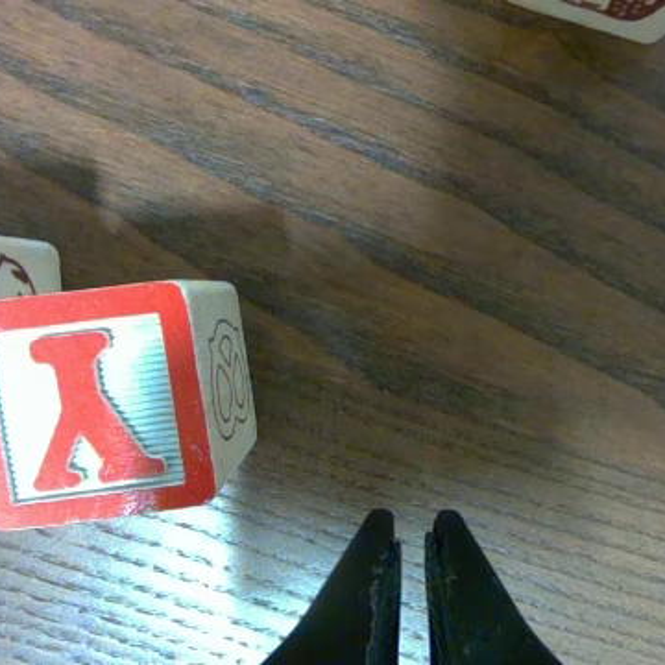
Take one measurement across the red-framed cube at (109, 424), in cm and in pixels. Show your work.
Actual span ≈ 2.9 cm
Edge pixels: (91, 290), (122, 513)
Span in pixels = sqrt((122 - 91)^2 + (513 - 290)^2) = 225 px
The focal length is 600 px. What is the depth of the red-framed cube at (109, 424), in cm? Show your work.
Distance from the camera = focal length * actual span / span in pixels = 600 * 2.9 / 225 = 7.7 cm
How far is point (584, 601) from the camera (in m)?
0.116
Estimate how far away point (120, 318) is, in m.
0.076
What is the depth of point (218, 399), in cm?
8.5
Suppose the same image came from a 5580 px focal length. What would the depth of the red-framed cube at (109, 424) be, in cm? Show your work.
Distance from the camera = focal length * actual span / span in pixels = 5580 * 2.9 / 225 = 71.9 cm
